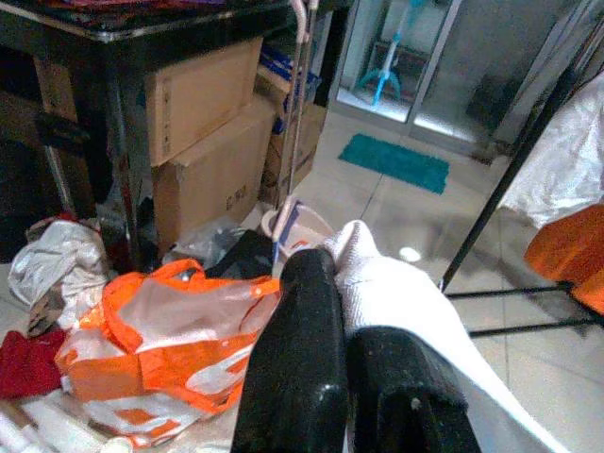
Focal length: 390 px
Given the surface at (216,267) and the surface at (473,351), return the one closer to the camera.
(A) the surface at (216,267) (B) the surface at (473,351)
B
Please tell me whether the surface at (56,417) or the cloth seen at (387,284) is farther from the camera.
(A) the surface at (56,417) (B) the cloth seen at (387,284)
A
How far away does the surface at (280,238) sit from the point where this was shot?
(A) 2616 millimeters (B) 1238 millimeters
B
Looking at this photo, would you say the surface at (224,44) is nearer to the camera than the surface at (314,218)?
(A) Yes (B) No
A
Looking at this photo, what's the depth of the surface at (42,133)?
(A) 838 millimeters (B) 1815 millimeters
A
